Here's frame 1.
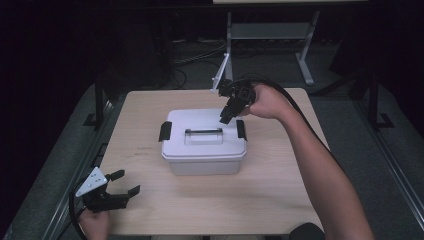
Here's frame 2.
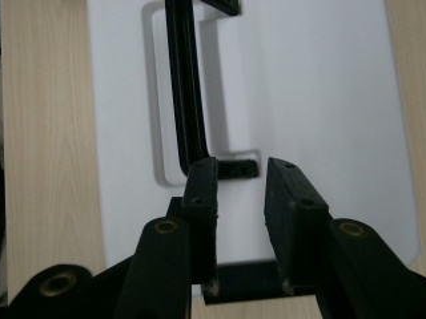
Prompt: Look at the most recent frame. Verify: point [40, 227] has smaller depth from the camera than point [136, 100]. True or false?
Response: False

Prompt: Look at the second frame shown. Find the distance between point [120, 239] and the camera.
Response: The depth is 16.4 cm.

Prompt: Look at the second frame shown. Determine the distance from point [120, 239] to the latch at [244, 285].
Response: Straight line: 7.3 cm.

